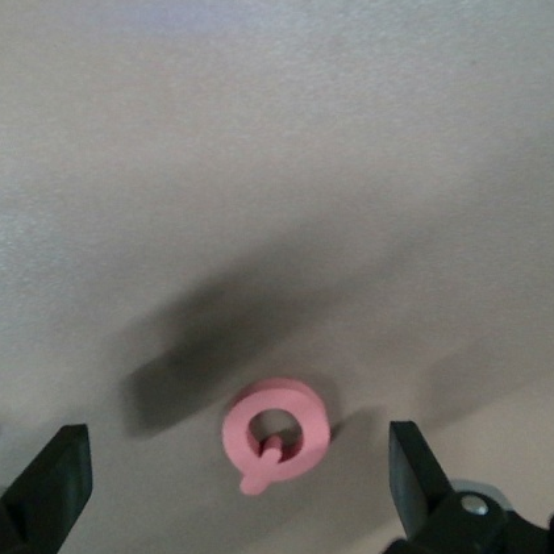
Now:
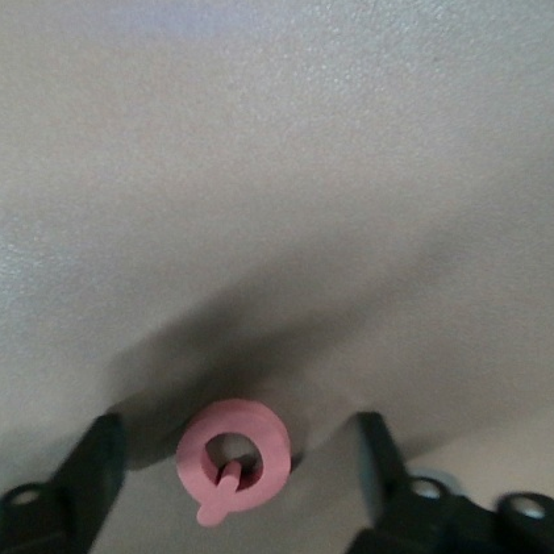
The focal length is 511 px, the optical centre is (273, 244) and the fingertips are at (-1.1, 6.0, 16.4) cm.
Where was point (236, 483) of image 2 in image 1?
[278, 455]
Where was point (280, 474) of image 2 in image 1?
[320, 445]
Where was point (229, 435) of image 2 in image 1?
[271, 411]
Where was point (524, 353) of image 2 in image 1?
[535, 331]
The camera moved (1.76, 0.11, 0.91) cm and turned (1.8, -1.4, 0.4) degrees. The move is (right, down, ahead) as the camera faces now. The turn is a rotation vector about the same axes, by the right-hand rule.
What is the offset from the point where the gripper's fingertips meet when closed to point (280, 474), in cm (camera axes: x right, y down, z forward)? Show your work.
In image 1: (320, 445)
Lens distortion: small
Corrected for the turn = (320, 445) rotated by (-1.8, 1.4, -0.4) degrees = (335, 464)
Shift in x = 335 - 280 = 55 px
Pixels from centre = 335 - 273 = 62 px
Depth = (focal length * move right - pixels from centre * move ahead) / shift = (511 * 1.76 - 62 * 0.91) / 55 = (899.36 - 56.42) / 55 = 842.94 / 55 = 15.3 cm
Right of the camera = (x - centre x) * depth / focal length = (280 - 273) * 15.3 / 511 = 0.2 cm
Down from the camera = (y - centre y) * depth / focal length = (474 - 244) * 15.3 / 511 = 6.9 cm
Offset = (right, down, depth) - fingertips = (0.2, 6.9, 15.3) - (-1.1, 6.0, 16.4) = (1.3, 0.9, -1.1) cm
Between the fingers? yes
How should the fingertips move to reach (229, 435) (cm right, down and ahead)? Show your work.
In image 1: (271, 411)
Lens distortion: small
Corrected for the turn = (271, 411) rotated by (-1.8, 1.4, -0.4) degrees = (285, 429)
Shift in x = 285 - 229 = 56 px
Pixels from centre = 285 - 273 = 12 px
Depth = (focal length * move right - pixels from centre * move ahead) / shift = (511 * 1.76 - 12 * 0.91) / 56 = (899.36 - 10.92) / 56 = 888.44 / 56 = 15.9 cm
Right of the camera = (x - centre x) * depth / focal length = (229 - 273) * 15.9 / 511 = -1.4 cm
Down from the camera = (y - centre y) * depth / focal length = (435 - 244) * 15.9 / 511 = 5.9 cm
Offset = (right, down, depth) - fingertips = (-1.4, 5.9, 15.9) - (-1.1, 6.0, 16.4) = (-0.3, -0.1, -0.5) cm
Between the fingers? yes
